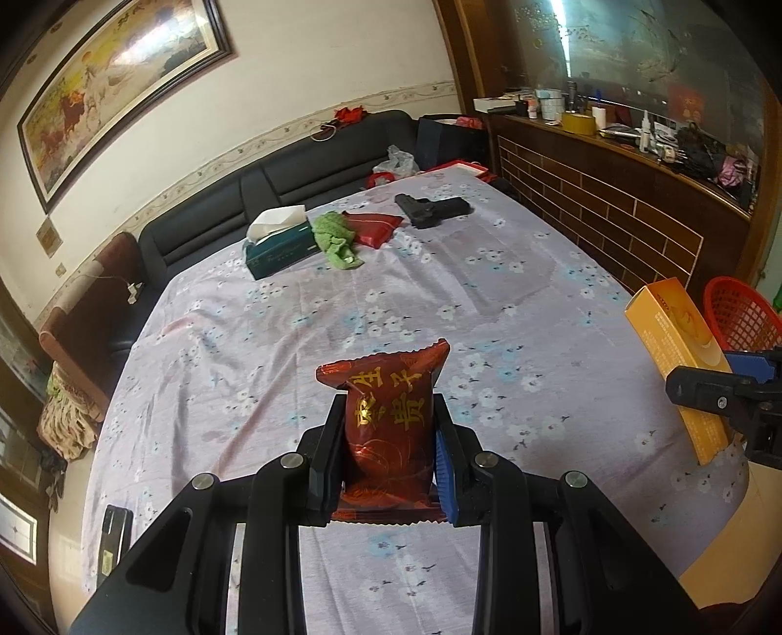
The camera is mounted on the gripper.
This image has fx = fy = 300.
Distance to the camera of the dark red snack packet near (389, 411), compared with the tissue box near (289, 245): closer.
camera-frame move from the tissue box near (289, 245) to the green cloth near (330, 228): 8.2 cm to the right, 2.0 cm up and 2.8 cm back
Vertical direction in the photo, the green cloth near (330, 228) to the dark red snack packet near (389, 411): down.
